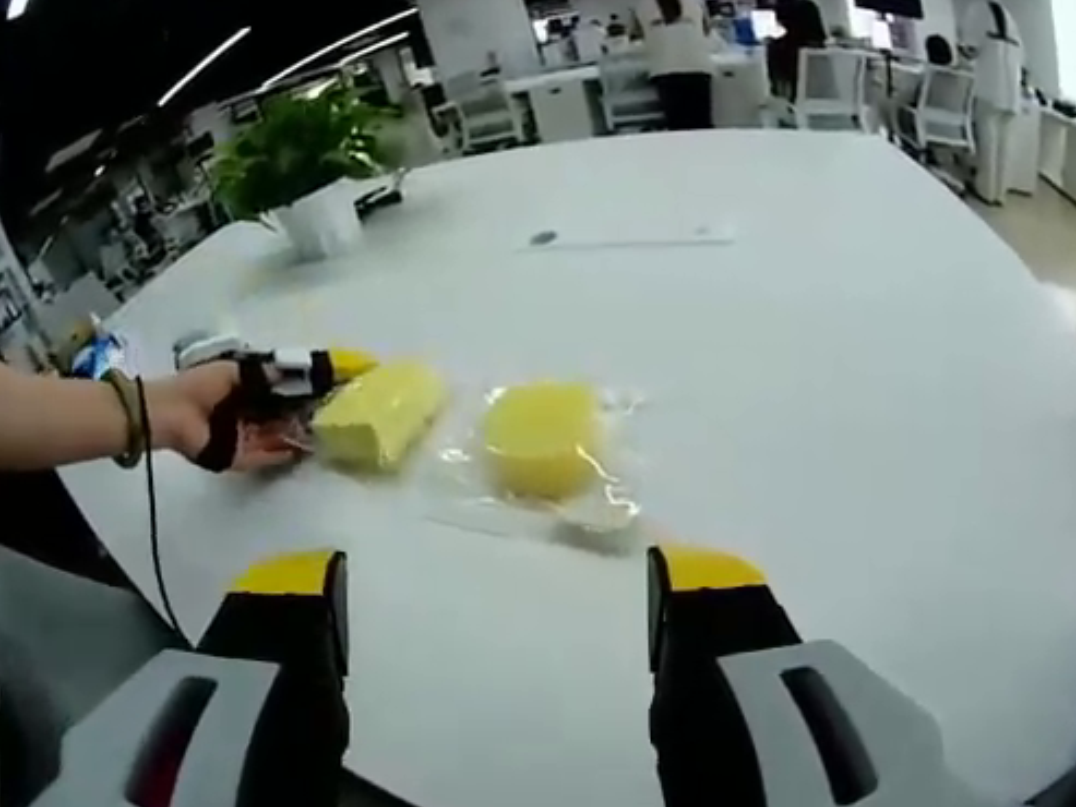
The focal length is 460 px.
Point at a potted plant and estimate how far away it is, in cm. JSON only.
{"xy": [306, 142], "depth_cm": 69.0}
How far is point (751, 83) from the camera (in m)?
2.290
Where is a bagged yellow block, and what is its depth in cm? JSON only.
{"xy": [385, 408], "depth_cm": 34.6}
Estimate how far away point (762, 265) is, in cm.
42.9
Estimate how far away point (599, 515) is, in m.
0.265
